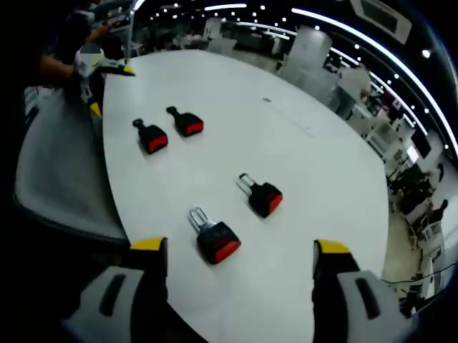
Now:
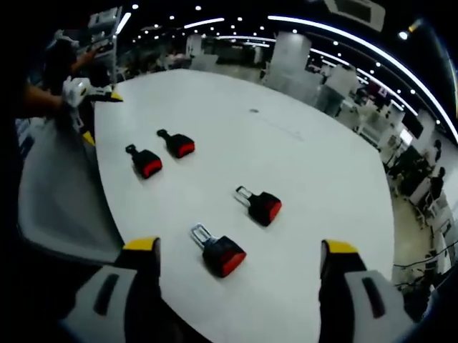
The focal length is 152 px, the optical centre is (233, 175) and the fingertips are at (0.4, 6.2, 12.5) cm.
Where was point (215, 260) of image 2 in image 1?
[209, 245]
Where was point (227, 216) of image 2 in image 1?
[227, 203]
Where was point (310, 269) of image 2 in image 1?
[303, 268]
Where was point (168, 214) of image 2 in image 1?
[168, 194]
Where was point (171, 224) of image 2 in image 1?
[170, 204]
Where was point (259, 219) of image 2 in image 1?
[258, 210]
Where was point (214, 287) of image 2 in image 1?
[206, 275]
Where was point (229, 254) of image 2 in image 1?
[223, 241]
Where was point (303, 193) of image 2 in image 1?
[305, 188]
